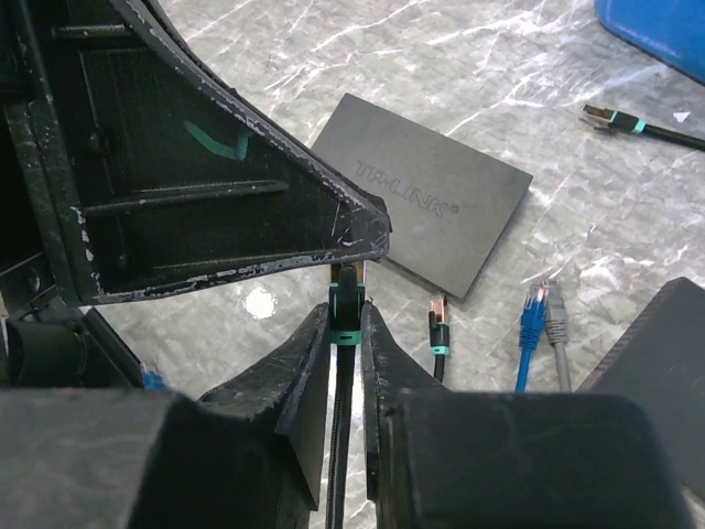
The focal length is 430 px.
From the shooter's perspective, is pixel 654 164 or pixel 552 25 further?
pixel 552 25

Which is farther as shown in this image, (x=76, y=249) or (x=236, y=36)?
(x=236, y=36)

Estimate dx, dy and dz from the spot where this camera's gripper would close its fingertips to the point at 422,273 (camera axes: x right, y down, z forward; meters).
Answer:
(0.048, -0.010, 0.153)

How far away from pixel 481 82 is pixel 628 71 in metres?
0.11

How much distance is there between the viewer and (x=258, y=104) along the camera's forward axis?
1.281 ft

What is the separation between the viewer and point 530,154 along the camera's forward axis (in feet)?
1.07

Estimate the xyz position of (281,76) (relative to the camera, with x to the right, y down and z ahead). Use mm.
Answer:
(-72, -167, 390)

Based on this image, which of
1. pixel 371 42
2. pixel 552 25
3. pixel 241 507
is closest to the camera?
pixel 241 507

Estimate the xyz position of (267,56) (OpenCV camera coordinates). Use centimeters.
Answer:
(-8.6, -18.9, 39.8)

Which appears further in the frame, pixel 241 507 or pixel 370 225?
pixel 370 225

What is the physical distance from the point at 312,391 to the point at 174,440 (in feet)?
0.18

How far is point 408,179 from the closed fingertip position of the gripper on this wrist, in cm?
19.0

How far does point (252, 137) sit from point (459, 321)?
23.6 cm

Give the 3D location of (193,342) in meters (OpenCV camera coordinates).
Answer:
(-0.139, 0.067, 0.360)

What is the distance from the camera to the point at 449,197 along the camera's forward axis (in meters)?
0.31

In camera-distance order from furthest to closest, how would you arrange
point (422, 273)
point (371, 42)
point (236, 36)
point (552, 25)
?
1. point (236, 36)
2. point (371, 42)
3. point (552, 25)
4. point (422, 273)

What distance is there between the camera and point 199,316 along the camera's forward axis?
0.36 m

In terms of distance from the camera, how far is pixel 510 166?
0.991 ft

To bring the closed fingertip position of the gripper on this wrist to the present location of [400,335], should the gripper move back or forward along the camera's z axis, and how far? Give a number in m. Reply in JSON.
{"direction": "forward", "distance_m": 0.172}

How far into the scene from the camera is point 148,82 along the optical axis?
0.346 feet

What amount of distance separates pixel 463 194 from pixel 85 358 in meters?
0.34

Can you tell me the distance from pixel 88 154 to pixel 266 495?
8.7 centimetres

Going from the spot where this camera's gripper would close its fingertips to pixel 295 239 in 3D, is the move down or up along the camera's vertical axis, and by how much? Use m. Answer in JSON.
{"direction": "up", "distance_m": 0.025}

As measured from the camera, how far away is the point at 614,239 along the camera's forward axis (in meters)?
0.30

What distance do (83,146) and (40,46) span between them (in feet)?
0.07

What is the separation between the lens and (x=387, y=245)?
0.435 ft

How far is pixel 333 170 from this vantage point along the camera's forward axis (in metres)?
0.13
